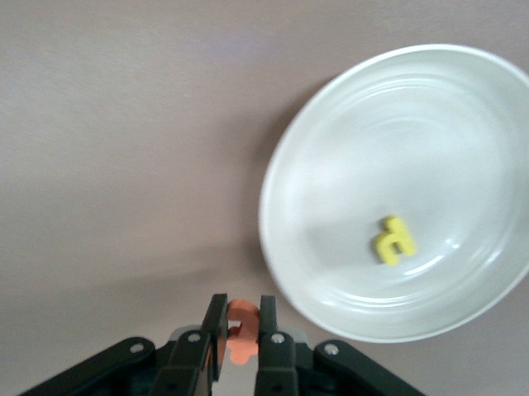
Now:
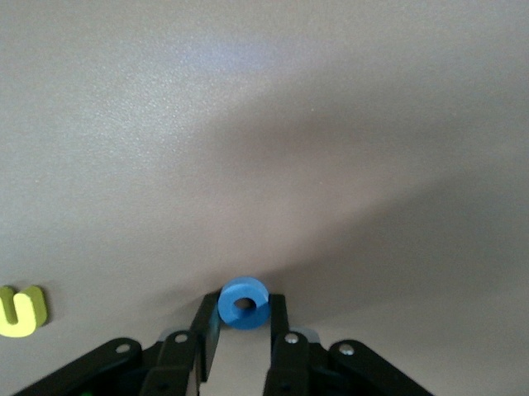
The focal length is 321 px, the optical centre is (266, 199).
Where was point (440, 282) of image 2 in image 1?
[85, 346]
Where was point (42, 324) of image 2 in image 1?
out of view
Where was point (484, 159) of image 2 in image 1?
[105, 279]
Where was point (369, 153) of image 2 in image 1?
[29, 267]
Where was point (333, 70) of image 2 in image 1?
[1, 218]
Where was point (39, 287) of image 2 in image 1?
out of view
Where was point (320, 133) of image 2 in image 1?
out of view
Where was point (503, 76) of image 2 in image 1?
[111, 236]
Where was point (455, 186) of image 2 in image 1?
[88, 292]
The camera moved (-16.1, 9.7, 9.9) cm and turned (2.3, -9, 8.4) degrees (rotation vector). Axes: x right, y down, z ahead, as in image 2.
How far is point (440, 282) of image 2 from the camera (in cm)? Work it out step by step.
In image 1: (85, 346)
Lens distortion: small
With the camera's turn undone = (85, 346) rotated by (-2.3, 9, -8.4) degrees = (166, 372)
Shift in x = 166 − 440 = -274 px
Pixels from centre = 166 − 266 = -100 px
Depth = (focal length × move right − pixels from centre × move ahead) / shift = (321 × (-16.1) − (-100) × 9.9) / (-274) = (-5168.1 − (-990)) / (-274) = -4178.1 / (-274) = 15.2 cm
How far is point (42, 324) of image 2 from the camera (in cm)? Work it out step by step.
In image 1: out of view, so can't triangulate
Depth by eye ≈ 16.2 cm
